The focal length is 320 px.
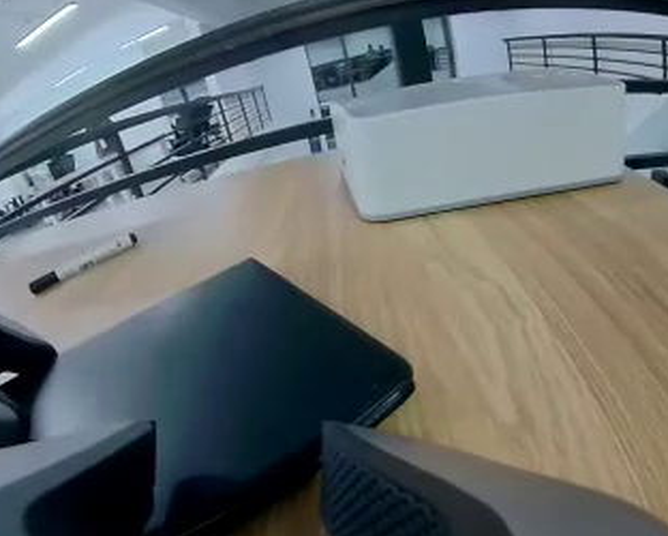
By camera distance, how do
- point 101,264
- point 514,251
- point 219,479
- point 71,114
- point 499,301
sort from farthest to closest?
1. point 71,114
2. point 101,264
3. point 514,251
4. point 499,301
5. point 219,479

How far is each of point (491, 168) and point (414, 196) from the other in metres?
0.07

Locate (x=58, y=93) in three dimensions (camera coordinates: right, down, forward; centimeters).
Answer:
(-435.4, -302.9, 370.0)

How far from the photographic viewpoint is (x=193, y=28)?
12.753 feet

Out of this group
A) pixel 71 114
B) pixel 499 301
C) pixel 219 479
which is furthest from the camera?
pixel 71 114

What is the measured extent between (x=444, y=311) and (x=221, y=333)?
0.381 ft

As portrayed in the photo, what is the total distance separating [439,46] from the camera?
6.05m

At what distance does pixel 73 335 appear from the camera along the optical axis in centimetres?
19.8

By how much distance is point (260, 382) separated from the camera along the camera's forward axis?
0.12 metres

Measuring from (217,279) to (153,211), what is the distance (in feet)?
1.23

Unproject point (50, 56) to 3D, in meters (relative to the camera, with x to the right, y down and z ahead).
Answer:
(-4.223, -3.492, 3.275)

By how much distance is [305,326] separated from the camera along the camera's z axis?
13.9 cm

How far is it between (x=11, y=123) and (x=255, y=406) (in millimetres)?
7046

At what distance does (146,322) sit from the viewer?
141 millimetres

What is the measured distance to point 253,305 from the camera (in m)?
0.15

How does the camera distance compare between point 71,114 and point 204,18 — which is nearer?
point 71,114

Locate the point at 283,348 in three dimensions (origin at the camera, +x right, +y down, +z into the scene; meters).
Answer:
(-0.020, 0.033, 0.131)

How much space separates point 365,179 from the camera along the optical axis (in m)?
0.26

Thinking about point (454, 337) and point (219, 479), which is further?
point (454, 337)

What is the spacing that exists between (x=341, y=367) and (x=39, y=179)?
5614 mm

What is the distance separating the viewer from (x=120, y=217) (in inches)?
18.64

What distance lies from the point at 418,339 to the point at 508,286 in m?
0.07

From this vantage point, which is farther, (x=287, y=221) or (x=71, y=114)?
(x=71, y=114)
